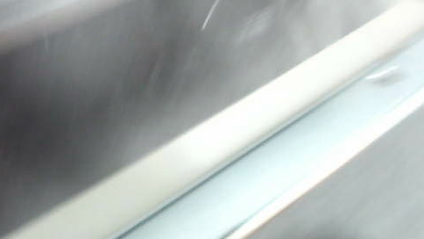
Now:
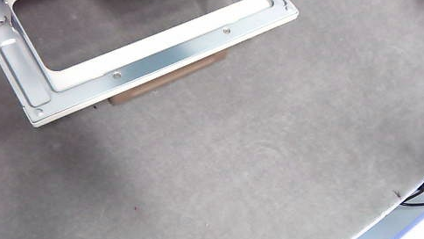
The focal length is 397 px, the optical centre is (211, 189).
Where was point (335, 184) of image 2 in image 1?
out of view
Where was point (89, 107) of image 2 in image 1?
out of view
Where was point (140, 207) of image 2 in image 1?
out of view
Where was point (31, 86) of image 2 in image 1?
out of view
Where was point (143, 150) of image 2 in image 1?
out of view
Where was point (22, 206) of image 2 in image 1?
out of view
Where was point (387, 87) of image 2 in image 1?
out of view
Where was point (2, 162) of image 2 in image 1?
out of view
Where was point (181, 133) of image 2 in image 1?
out of view
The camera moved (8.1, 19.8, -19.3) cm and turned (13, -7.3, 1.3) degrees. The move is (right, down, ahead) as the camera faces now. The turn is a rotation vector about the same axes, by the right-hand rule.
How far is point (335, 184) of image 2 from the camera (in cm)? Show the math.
Match in image 1: out of view, so can't triangulate
Depth ~ 42.2 cm
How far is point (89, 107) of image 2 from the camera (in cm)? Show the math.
Match in image 1: out of view, so can't triangulate
Depth ~ 40.0 cm
